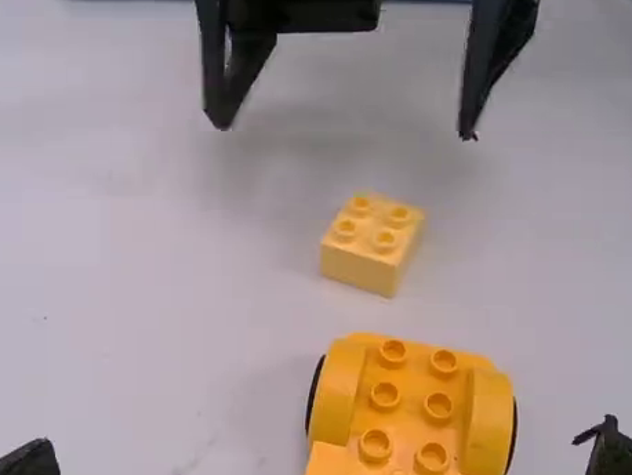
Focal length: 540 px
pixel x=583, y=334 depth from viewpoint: 206 mm.
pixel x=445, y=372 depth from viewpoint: 163 mm.
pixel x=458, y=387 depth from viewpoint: 162 mm.
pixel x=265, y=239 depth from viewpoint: 243 mm.
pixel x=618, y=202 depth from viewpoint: 265 mm.
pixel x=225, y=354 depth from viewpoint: 198 mm.
